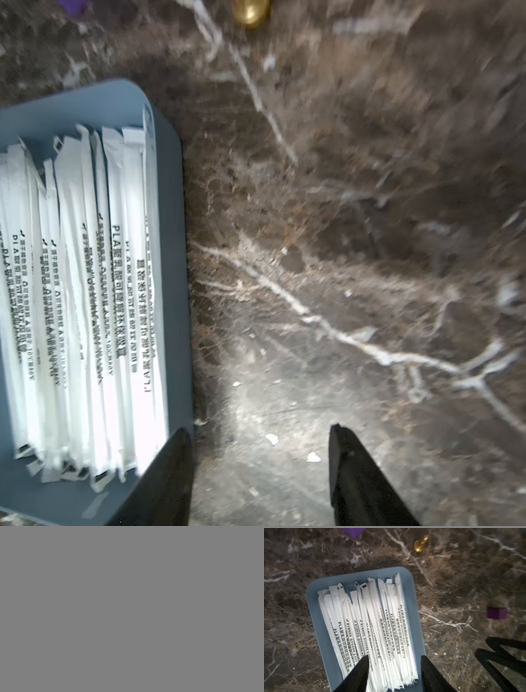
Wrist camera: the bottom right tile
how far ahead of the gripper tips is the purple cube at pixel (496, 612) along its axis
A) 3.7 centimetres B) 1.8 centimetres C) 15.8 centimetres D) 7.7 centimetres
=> C
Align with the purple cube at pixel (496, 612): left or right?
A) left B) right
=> B
